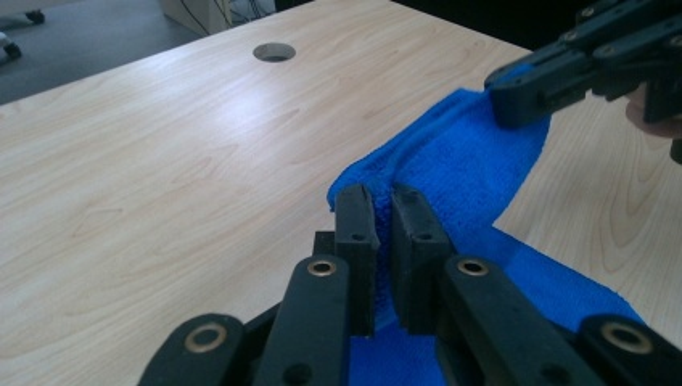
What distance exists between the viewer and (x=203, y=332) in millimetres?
60

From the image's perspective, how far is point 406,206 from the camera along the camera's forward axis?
0.306 ft

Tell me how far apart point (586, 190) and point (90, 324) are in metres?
0.36

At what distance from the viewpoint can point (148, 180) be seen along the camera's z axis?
26.0cm

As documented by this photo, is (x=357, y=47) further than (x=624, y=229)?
Yes

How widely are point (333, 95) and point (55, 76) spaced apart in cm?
154.2

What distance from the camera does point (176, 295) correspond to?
20.1cm

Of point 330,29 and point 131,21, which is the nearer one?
point 330,29

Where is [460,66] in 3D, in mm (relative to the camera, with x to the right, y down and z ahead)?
(145, -150, 415)

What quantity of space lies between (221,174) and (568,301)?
0.804 ft

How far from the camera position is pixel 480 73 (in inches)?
16.06

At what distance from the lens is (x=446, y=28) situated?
493 millimetres

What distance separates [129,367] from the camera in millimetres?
174

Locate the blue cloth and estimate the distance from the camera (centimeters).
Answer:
[475,169], 13.6 centimeters

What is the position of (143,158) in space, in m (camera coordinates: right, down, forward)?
(-0.156, -0.027, 0.275)

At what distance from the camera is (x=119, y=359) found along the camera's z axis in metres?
0.18

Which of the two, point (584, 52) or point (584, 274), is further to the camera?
point (584, 274)

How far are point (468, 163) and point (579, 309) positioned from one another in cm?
12.6
